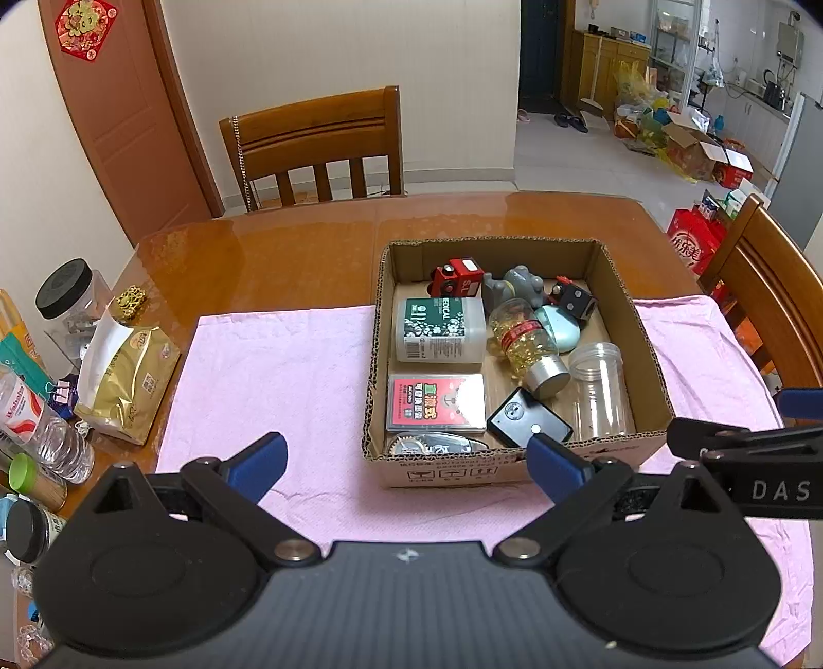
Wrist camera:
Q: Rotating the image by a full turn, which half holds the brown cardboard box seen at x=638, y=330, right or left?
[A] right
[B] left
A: [A]
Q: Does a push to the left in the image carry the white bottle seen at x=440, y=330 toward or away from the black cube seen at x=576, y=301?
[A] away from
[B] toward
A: [A]
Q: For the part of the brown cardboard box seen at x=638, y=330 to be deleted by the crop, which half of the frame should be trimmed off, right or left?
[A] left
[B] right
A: [B]
